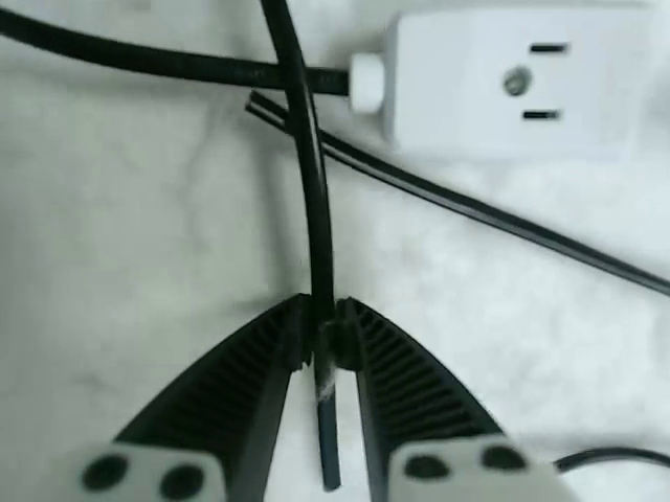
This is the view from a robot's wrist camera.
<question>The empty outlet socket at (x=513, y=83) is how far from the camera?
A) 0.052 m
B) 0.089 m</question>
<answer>B) 0.089 m</answer>
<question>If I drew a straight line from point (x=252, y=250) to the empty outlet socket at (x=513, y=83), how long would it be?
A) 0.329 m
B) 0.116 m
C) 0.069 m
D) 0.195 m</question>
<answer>C) 0.069 m</answer>
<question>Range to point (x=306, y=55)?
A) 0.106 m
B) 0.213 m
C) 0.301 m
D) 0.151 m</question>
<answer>A) 0.106 m</answer>
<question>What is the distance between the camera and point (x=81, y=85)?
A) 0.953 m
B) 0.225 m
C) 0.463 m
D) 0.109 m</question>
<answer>D) 0.109 m</answer>
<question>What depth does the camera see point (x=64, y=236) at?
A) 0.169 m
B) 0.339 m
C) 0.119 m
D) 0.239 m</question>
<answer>C) 0.119 m</answer>
